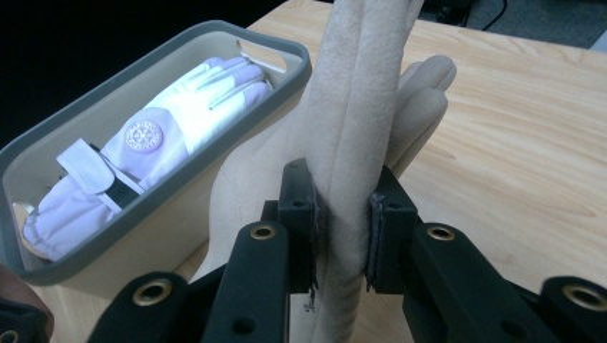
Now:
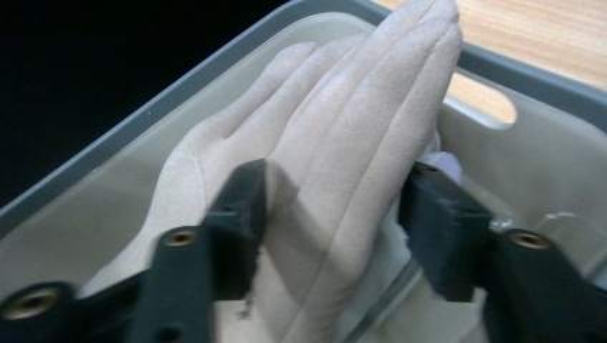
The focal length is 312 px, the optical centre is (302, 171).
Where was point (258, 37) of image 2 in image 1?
[172, 46]
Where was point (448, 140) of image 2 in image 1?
[275, 90]
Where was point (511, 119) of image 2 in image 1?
[285, 66]
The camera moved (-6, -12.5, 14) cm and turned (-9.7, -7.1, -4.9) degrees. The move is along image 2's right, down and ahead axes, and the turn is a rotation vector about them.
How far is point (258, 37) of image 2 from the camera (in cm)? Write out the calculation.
Same point in image 1: (172, 46)
Lens distortion: small
Without the rotation = (172, 46) rotated by (9.7, 7.1, 4.9) degrees = (220, -23)
Shift in y = -23 - 37 = -60 px
Pixels from centre = -23 - 171 = -194 px
Depth = (focal length * move down - pixels from centre * move ahead) / shift = (312 * (-12.5) - (-194) * 14) / (-60) = (-3900 - (-2716)) / (-60) = -1184 / (-60) = 19.7 cm
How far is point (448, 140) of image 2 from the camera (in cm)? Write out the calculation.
Same point in image 1: (275, 90)
Lens distortion: small
Without the rotation = (275, 90) rotated by (9.7, 7.1, 4.9) degrees = (323, 30)
Shift in x = 323 - 448 = -125 px
Pixels from centre = 323 - 302 = 21 px
Depth = (focal length * move right - pixels from centre * move ahead) / shift = (312 * (-6) - 21 * 14) / (-125) = (-1872 - 294) / (-125) = -2166 / (-125) = 17.3 cm
